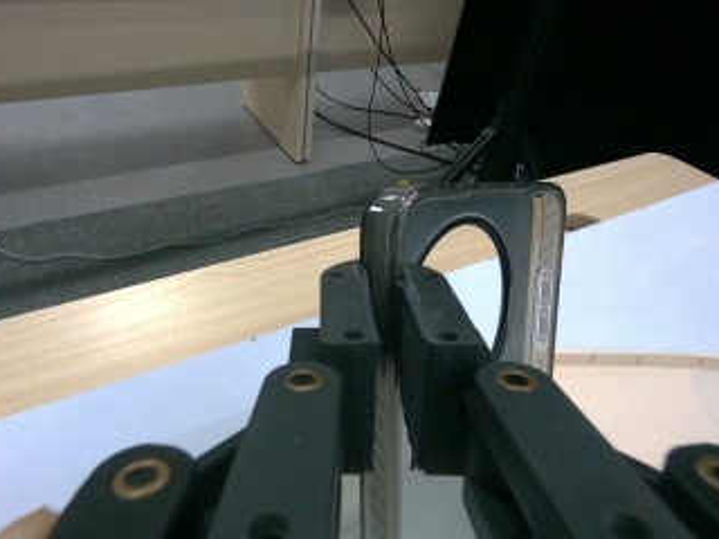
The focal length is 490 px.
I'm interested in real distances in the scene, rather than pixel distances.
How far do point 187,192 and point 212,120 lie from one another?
55.8cm

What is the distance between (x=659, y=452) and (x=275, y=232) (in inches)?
51.26

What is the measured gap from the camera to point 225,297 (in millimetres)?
353

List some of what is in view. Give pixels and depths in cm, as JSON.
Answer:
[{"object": "grey case", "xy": [533, 270], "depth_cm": 13.8}]

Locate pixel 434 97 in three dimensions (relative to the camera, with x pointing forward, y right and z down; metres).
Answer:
(2.099, 0.319, -0.735)

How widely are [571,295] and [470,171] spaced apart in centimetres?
127.3

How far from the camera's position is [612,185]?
559 mm

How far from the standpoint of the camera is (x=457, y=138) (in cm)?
160.7

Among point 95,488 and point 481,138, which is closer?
point 95,488

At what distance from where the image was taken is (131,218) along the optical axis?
1.457 m

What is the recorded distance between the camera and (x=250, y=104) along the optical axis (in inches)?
80.29

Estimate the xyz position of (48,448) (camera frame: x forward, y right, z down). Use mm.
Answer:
(234, -155, 89)

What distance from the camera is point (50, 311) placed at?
0.323 metres

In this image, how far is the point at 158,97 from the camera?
2112 millimetres

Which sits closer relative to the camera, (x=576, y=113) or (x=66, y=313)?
(x=66, y=313)

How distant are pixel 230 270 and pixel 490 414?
33.2cm

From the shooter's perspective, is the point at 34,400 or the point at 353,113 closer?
the point at 34,400

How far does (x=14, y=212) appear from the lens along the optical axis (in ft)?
4.649
